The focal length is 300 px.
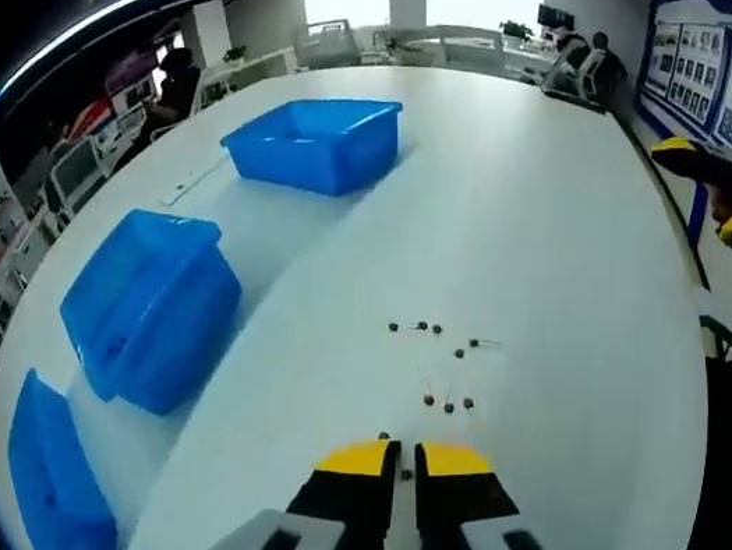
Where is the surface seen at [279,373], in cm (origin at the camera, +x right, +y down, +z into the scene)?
(-4.9, 5.3, 15.1)

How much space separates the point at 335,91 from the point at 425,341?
0.563m

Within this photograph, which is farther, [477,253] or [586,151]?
[586,151]

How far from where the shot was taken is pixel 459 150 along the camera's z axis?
0.949 feet

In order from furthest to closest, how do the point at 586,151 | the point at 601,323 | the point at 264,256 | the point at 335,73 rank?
1. the point at 335,73
2. the point at 586,151
3. the point at 264,256
4. the point at 601,323

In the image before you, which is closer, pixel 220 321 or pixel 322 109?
pixel 220 321

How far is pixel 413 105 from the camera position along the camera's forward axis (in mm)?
402

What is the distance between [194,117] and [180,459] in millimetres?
858

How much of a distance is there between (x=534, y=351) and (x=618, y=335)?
0.068 metres

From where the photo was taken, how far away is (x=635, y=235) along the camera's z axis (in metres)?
0.188

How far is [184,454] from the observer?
12.3cm

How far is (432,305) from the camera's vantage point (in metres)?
0.167

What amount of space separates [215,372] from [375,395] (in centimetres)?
9.9

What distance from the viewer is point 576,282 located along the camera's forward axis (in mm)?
163

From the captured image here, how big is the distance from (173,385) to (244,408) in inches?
2.08

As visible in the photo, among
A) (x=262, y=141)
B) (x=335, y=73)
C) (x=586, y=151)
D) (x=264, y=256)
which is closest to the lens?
(x=264, y=256)

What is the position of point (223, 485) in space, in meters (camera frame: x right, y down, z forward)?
(-0.079, 0.105, 0.112)

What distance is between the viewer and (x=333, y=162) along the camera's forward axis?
8.78 inches

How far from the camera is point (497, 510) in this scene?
53mm

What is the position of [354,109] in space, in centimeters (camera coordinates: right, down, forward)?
(-1.6, -18.4, 29.0)

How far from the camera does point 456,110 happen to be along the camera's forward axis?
380 mm

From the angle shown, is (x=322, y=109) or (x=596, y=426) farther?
(x=322, y=109)

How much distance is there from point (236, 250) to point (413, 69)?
709 mm
